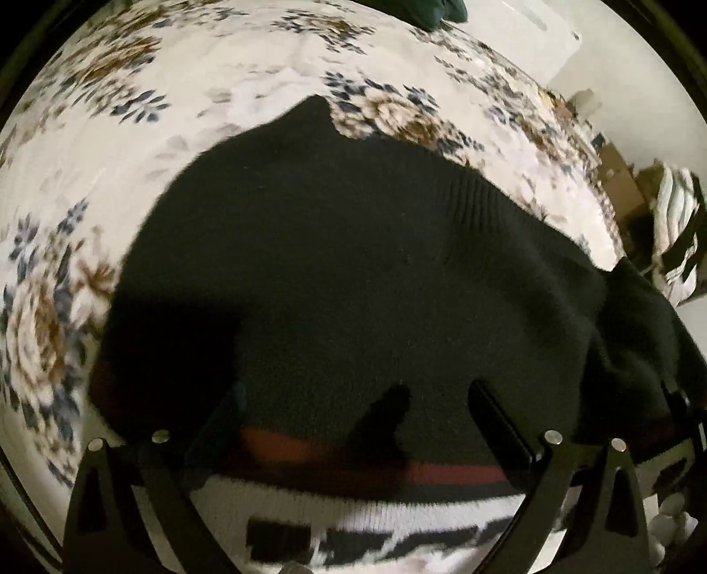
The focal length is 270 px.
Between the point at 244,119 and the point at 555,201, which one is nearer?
the point at 244,119

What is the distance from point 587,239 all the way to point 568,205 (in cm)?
6.3

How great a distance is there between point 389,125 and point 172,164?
195 millimetres

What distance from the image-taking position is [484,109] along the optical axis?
12.61 inches

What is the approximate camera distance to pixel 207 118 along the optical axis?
16.5cm

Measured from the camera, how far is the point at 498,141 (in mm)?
293

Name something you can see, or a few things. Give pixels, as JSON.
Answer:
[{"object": "striped cloth", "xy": [675, 229]}, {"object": "floral blanket", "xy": [133, 114]}, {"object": "small knit sweater", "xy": [362, 282]}]

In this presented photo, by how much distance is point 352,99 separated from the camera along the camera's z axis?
219mm

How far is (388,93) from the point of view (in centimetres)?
24.2

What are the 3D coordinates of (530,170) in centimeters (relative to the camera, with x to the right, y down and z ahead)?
(25.2, -19.0, 30.1)

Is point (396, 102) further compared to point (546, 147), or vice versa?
point (546, 147)

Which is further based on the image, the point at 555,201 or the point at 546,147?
the point at 546,147

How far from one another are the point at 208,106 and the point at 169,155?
6.5 cm

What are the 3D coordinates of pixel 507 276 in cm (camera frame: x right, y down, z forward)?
(10.9, -1.9, 17.6)

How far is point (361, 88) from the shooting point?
0.754ft

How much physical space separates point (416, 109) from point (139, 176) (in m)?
0.28

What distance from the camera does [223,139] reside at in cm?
16.5
